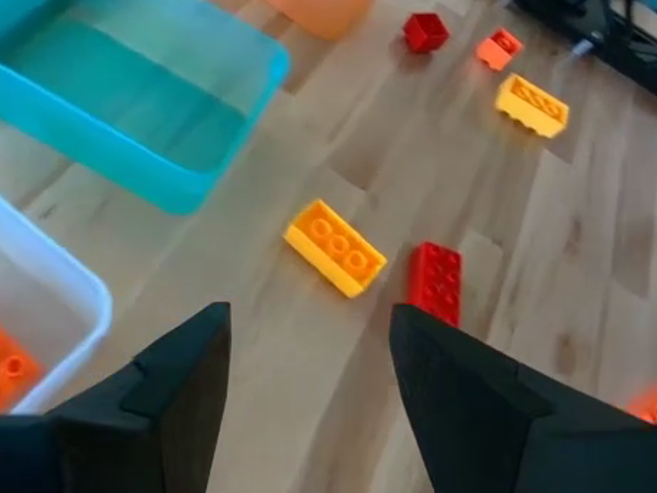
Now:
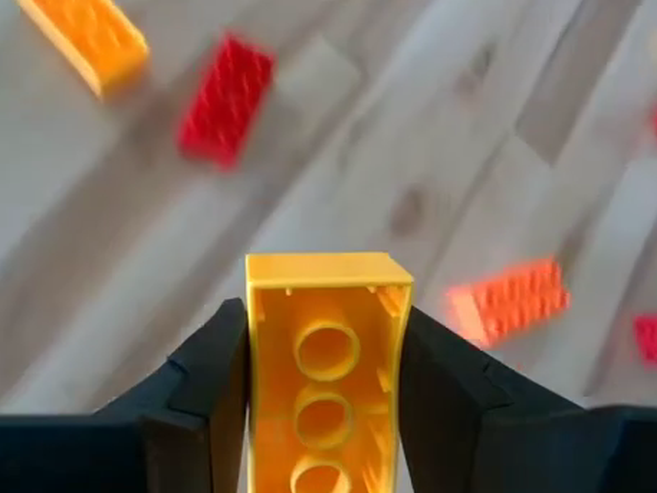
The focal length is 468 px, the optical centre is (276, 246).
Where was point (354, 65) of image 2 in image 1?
[497, 246]
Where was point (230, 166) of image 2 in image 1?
hidden
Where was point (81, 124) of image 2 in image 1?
[340, 320]
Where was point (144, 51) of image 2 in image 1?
[385, 264]
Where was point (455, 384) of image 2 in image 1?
on the gripper
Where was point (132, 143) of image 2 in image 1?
[376, 329]
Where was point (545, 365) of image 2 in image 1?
out of view
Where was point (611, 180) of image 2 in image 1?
out of view
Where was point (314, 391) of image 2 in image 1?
out of view
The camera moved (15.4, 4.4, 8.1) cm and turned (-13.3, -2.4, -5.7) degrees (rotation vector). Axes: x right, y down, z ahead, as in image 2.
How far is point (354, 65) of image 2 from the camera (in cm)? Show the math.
Same point in image 1: (497, 246)
Lens distortion: small
Corrected for the turn = (497, 246) rotated by (13.3, 2.4, 5.7) degrees = (531, 159)
Disparity in x = 531 - 354 = 177 px
Pixels from centre = 531 - 276 = 255 px
Depth = (focal length · move right - pixels from centre · move ahead) / disparity = (468 · 15.4 - 255 · 8.1) / 177 = (7207.2 - 2065.5) / 177 = 5141.7 / 177 = 29.0 cm
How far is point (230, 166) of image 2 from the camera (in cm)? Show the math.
Same point in image 1: hidden, so can't triangulate
Depth by eye ≈ 25.2 cm
